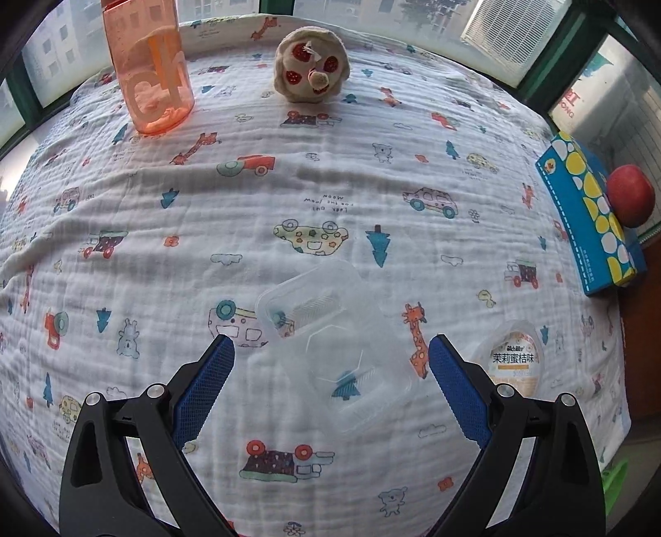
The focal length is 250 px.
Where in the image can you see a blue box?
(590, 214)

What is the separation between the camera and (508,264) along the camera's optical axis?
196mm

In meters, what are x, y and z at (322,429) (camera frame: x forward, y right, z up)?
(0.129, -0.006, -0.096)

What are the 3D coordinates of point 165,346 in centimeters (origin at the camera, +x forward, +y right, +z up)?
(13.0, -10.6, -5.0)

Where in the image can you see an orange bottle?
(148, 69)

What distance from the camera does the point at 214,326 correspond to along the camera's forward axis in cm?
14.2

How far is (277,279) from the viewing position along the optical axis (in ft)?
0.52

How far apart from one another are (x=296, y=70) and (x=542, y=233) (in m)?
0.32

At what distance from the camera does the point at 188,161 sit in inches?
7.16

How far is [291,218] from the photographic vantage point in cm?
17.6

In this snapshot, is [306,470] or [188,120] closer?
[306,470]

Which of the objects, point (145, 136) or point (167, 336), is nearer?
point (167, 336)

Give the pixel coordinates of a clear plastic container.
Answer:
[335,331]

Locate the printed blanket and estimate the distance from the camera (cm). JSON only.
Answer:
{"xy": [289, 198], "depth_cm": 18.2}

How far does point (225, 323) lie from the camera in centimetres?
14.4

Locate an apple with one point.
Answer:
(631, 199)

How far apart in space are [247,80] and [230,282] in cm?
25.8

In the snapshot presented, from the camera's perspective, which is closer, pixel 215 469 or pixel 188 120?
pixel 215 469

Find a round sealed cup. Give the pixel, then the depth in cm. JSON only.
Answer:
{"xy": [514, 363], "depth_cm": 13.2}

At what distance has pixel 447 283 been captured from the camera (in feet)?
0.58

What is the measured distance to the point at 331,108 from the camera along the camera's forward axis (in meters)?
0.23

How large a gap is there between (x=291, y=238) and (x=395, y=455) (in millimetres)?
163

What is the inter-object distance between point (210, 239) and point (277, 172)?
73 mm
